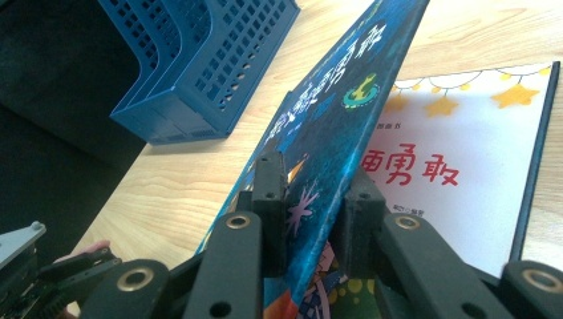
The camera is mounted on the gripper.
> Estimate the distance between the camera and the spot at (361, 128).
88 millimeters
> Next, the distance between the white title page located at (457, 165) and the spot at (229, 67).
291 millimeters
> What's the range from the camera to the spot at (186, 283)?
66 millimeters
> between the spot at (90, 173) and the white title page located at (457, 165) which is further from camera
The spot at (90, 173)
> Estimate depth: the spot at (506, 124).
160 millimeters
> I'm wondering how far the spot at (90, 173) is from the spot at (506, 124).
1244 millimeters
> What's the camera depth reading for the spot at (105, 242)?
279 millimeters
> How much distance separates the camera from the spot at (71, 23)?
1057 millimeters
